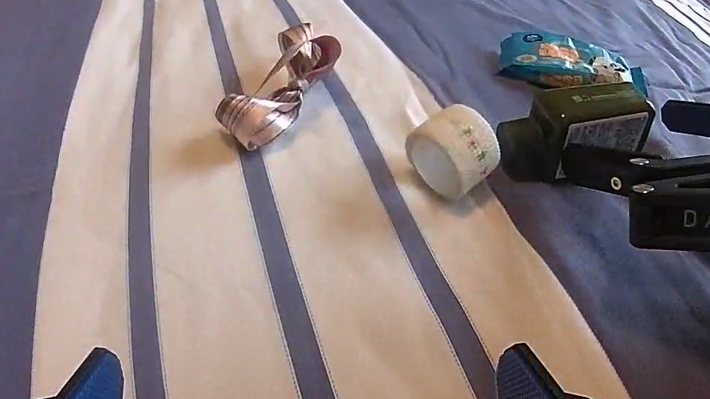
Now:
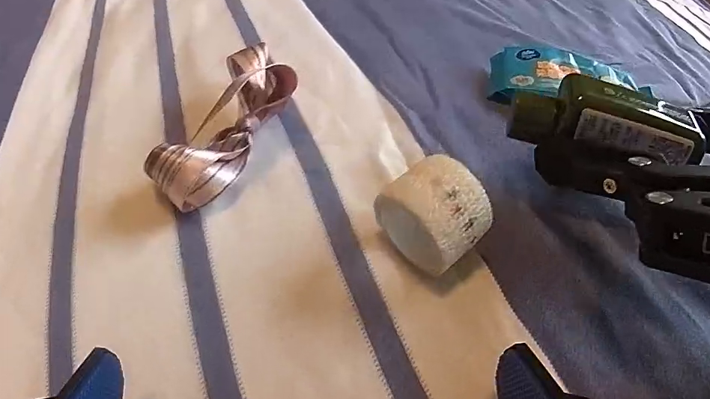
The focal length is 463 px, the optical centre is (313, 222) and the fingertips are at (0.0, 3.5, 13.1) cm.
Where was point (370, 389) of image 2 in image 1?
[408, 289]
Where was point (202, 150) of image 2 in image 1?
[264, 100]
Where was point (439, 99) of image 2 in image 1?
[455, 71]
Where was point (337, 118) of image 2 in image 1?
[371, 83]
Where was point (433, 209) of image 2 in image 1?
[453, 142]
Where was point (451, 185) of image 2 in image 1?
[467, 125]
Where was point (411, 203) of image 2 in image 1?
[434, 135]
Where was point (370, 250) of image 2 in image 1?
[401, 183]
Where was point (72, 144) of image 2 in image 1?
[140, 101]
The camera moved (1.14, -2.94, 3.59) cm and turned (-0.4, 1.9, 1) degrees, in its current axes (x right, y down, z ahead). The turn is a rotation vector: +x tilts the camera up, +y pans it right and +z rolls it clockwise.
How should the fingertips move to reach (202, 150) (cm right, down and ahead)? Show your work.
In image 1: (264, 100)
Lens distortion: small
Corrected for the turn = (264, 100) rotated by (0.4, -1.9, -1) degrees = (246, 97)
Parallax in y = 97 - 150 = -53 px
Pixels from centre = 97 - 222 = -125 px
Depth = (focal length * move down - pixels from centre * move ahead) / parallax = (463 * (-2.94) - (-125) * 3.59) / (-53) = (-1361.22 - (-448.75)) / (-53) = -912.47 / (-53) = 17.2 cm
Right of the camera = (x - centre x) * depth / focal length = (202 - 313) * 17.2 / 463 = -4.1 cm
Down from the camera = (y - centre y) * depth / focal length = (150 - 222) * 17.2 / 463 = -2.7 cm
Offset = (right, down, depth) - fingertips = (-4.1, -2.7, 17.2) - (0.0, 3.5, 13.1) = (-4.1, -6.2, 4.1) cm
Would the fingertips close on that exact spot? no
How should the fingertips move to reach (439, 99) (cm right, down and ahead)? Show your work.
In image 1: (455, 71)
Lens distortion: too large to triangulate
Estimated depth: about 22.2 cm
Right of the camera: about 6.4 cm
Down from the camera: about -6.2 cm
Offset = (right, down, depth) - fingertips = (6.4, -6.2, 22.2) - (0.0, 3.5, 13.1) = (6.4, -9.7, 9.1) cm
Would the fingertips close on that exact spot? no
